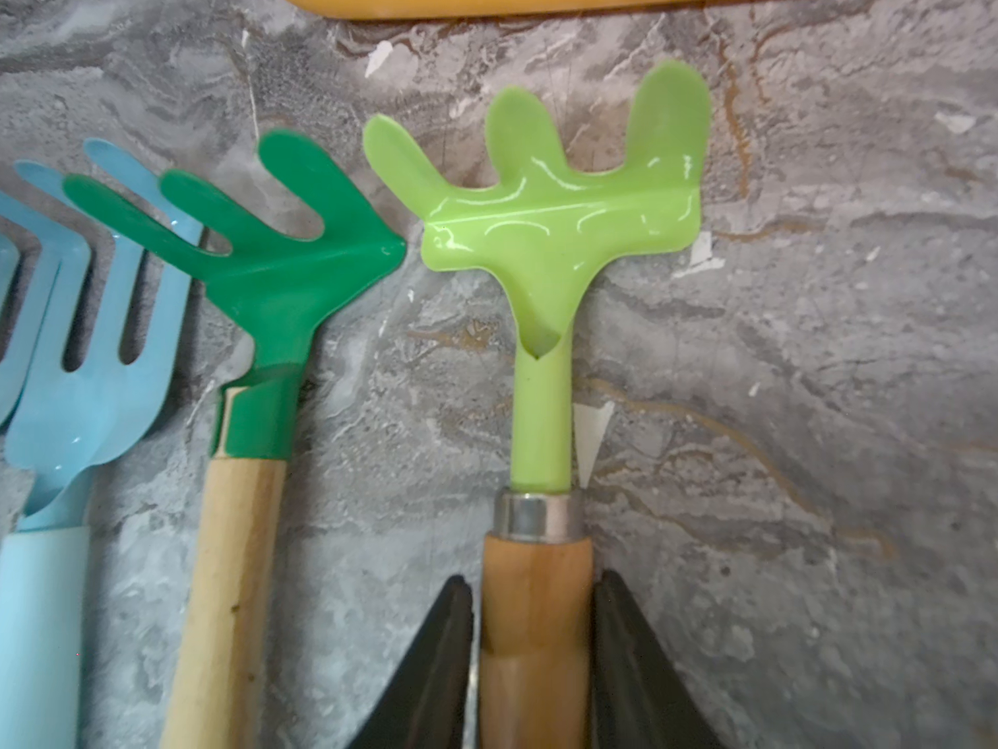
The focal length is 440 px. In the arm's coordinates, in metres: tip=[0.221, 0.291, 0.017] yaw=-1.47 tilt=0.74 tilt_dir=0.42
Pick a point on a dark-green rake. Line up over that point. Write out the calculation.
Dark-green rake: at (272, 266)
Spot straight below the gripper: (539, 600)
Error right in the picture ≈ -0.083 m
Error up in the picture ≈ 0.080 m
Picture right, in the arm's axes = (cos(yaw), sin(yaw)) = (cos(-1.47), sin(-1.47)) = (0.101, -0.995)
Picture up, in the arm's axes = (-sin(yaw), cos(yaw)) = (0.995, 0.101)
Move = error right × picture right + error up × picture up = -0.083 × (0.101, -0.995) + 0.080 × (0.995, 0.101) = (0.071, 0.091) m
New position = tip + move = (0.221, 0.291) + (0.071, 0.091) = (0.292, 0.382) m
Length of the move = √(0.071² + 0.091²) = 0.115 m
Lined up to begin with (within 0.02 m)? 0.115 ≥ 0.02, so no
